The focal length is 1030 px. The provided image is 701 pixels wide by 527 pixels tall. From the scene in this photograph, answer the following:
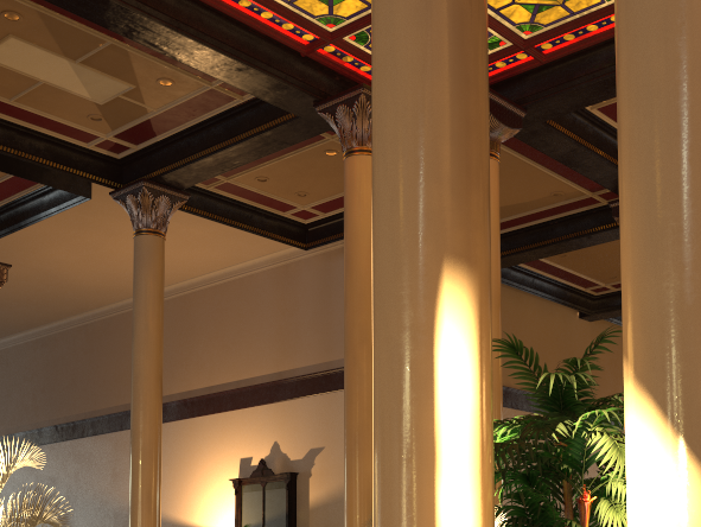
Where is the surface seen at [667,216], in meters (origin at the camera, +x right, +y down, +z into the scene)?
(0.73, -0.11, 2.40)

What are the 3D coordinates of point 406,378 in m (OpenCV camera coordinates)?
(0.15, 0.31, 2.86)

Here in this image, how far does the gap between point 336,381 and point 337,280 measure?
1.49 m

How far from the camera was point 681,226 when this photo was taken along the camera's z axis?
2.38m

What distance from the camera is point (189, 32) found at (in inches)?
375

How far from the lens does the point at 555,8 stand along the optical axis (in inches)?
374

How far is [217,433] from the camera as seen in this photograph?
1662cm

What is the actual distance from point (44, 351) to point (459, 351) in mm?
18951

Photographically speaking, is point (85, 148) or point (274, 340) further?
point (274, 340)

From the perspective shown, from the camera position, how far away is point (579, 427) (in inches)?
125

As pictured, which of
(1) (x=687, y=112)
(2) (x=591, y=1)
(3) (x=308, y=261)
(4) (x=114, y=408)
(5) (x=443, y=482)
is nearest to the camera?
(1) (x=687, y=112)

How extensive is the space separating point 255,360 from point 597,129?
6911mm

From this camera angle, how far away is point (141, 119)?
11.8 metres

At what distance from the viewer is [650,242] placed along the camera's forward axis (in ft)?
7.93

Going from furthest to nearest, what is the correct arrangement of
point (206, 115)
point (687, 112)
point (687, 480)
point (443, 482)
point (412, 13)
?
point (206, 115)
point (412, 13)
point (443, 482)
point (687, 112)
point (687, 480)

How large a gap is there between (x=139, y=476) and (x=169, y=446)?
5.74m

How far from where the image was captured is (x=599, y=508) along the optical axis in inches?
132

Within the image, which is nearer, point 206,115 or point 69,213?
point 206,115

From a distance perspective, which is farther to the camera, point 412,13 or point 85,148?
point 85,148

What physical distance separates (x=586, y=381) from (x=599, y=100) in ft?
24.7

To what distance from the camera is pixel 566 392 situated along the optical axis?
3340 millimetres

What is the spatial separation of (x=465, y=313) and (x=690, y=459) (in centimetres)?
87

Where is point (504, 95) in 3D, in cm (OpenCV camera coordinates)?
(152, -164, 1079)
